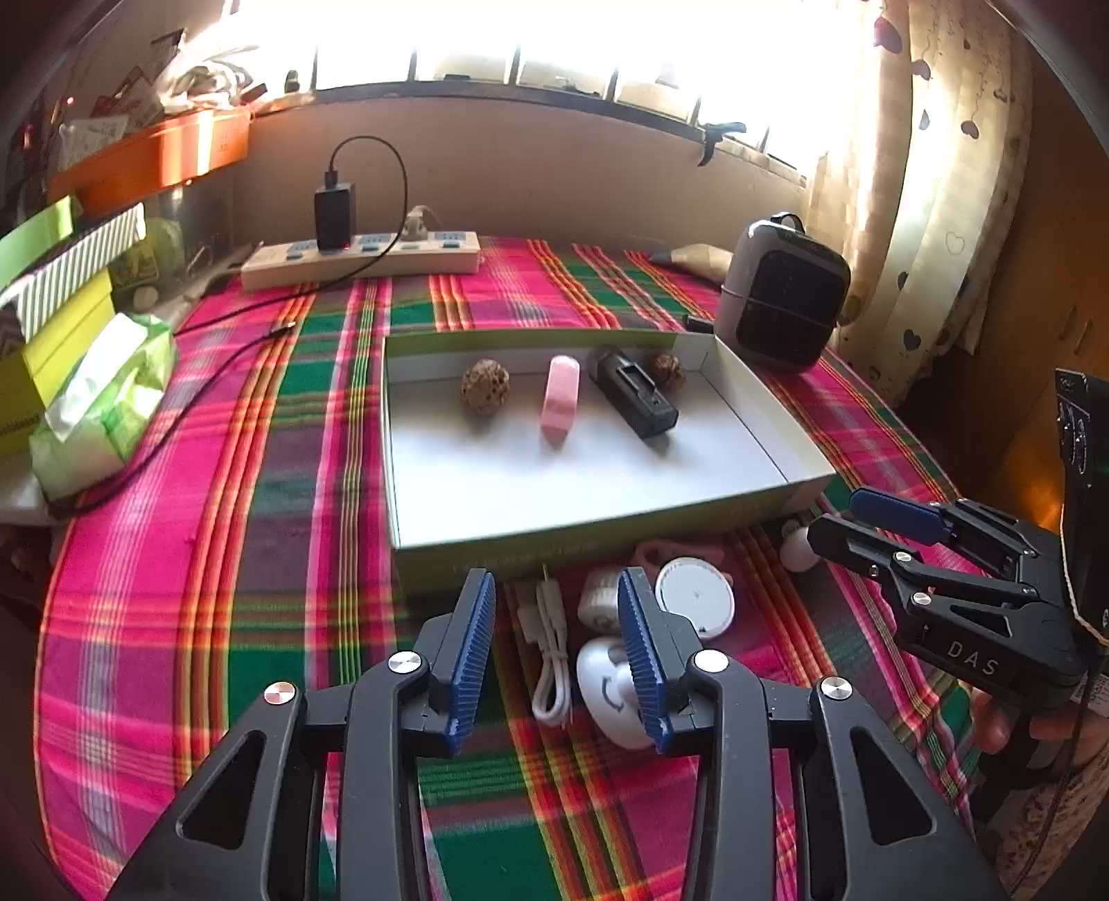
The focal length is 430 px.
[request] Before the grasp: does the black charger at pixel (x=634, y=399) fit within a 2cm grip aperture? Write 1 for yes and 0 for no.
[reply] 0
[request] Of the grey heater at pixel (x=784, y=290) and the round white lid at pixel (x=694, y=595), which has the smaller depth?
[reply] round white lid
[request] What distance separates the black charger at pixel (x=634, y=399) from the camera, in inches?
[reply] 10
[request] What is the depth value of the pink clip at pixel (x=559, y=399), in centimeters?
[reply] 23
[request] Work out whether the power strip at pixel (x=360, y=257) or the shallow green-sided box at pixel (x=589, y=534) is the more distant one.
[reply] power strip
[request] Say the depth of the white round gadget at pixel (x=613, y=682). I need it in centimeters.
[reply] 13
